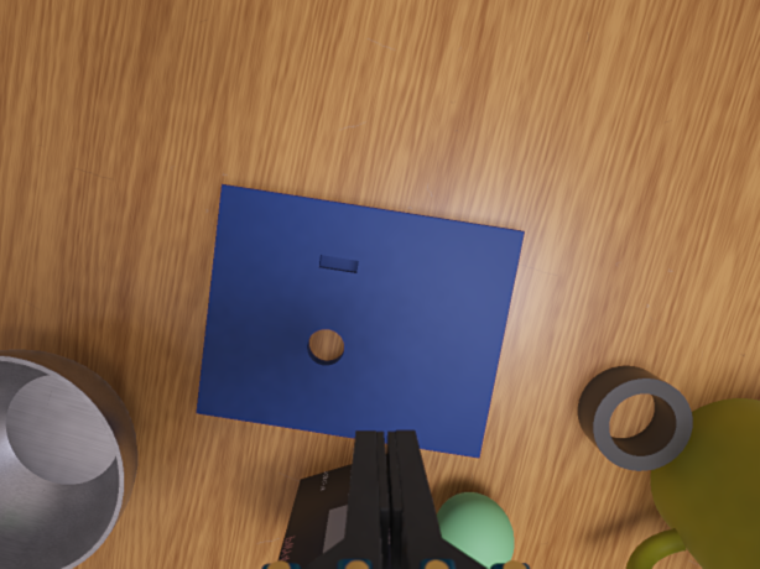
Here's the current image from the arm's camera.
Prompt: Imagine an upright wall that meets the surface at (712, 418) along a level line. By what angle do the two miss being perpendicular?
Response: About 87 degrees

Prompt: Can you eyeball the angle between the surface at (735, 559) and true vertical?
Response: About 1 degree

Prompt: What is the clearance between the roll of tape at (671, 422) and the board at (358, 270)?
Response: About 4.7 centimeters

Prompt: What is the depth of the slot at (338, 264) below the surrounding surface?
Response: About 0.6 centimeters

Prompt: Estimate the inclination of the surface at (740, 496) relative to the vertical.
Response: About 1 degree

